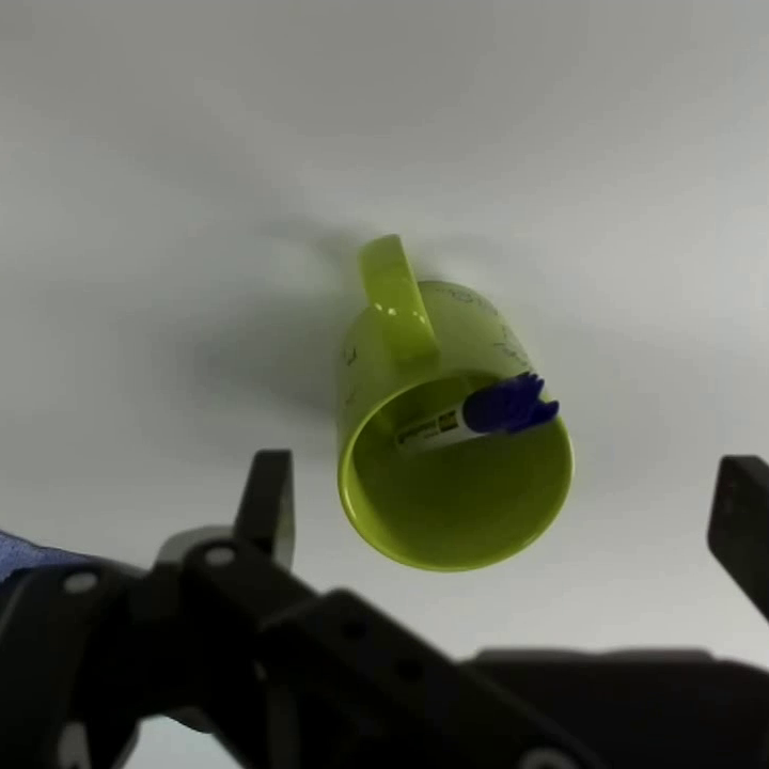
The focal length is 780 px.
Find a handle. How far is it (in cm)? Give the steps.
Pixel: (387, 276)
Opposite edges: (374, 240), (416, 359)
Size in pixels = √((416 − 374)² + (359 − 240)²) = 126 px
Real size ≈ 4.8 cm
Distance from the camera = focal length × real size ÷ size in pixels = 780 × 4.8 ÷ 126 = 29.7 cm
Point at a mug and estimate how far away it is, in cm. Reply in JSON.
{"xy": [454, 505], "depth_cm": 33.5}
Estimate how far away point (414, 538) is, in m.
0.314
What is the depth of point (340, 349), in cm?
36.5
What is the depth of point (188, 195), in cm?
33.3
